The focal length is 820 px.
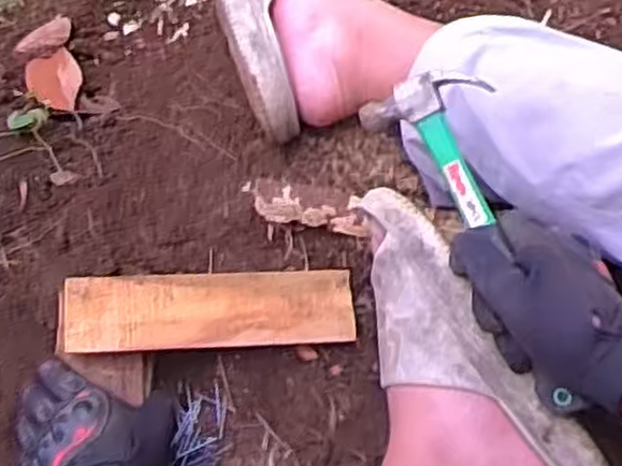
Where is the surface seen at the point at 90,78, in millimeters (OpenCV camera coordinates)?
(-285, -200, 1049)

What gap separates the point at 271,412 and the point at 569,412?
0.840ft

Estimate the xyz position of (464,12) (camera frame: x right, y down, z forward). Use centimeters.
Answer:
(14.6, -21.0, 78.0)

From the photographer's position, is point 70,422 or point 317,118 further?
point 317,118

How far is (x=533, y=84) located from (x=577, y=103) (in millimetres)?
39

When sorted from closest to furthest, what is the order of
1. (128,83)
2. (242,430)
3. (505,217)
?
(505,217) → (242,430) → (128,83)

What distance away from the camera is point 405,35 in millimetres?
712

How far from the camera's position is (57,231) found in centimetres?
86.1

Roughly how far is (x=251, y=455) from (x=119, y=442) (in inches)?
5.62

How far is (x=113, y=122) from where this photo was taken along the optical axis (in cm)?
97.6

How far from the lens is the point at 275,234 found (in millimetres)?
734

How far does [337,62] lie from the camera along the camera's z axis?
713 mm

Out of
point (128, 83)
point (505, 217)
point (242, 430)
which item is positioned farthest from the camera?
point (128, 83)

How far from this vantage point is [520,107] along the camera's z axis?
2.106 feet

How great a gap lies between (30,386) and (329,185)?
31.6 centimetres

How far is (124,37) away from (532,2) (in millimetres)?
562

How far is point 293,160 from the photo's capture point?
770 mm

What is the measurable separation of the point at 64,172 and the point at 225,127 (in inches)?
8.63

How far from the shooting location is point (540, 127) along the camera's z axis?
63.4cm

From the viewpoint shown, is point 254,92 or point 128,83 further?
point 128,83

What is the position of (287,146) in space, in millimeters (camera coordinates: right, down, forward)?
(-22, -81, 768)

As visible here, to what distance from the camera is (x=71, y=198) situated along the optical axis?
35.90 inches

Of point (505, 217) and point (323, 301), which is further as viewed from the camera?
point (323, 301)
